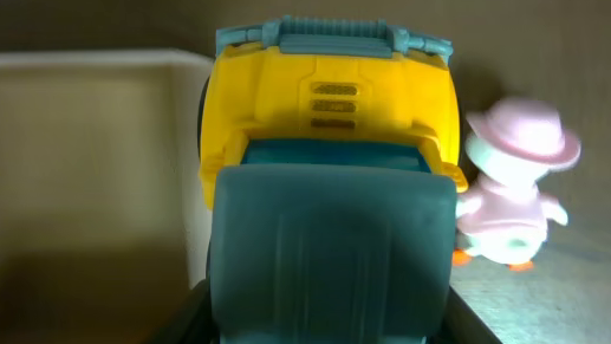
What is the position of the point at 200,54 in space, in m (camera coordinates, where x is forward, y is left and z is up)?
(0.284, 0.079, 0.088)

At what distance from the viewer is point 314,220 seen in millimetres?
68

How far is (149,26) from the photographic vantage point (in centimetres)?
28.4

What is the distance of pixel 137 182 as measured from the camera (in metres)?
0.295

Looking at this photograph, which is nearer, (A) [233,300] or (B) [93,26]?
(A) [233,300]

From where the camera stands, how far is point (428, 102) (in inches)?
3.46

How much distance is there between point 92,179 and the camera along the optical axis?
29.7 cm

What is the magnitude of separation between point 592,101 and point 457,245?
14.6 cm

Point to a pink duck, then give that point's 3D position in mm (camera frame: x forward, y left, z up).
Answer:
[512, 203], at (246, -134, -21)

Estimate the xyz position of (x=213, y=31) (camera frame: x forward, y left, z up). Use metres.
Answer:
(0.283, 0.069, 0.105)

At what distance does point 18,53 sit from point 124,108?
0.308 feet

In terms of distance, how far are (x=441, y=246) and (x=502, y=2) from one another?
10.70 inches

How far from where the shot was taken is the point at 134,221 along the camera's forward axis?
0.980 ft

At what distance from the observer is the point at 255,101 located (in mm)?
88

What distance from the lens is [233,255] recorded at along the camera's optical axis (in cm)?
7.0

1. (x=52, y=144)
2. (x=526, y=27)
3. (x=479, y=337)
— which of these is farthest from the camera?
(x=52, y=144)

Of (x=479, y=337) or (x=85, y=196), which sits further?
(x=85, y=196)

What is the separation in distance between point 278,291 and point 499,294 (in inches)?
11.10
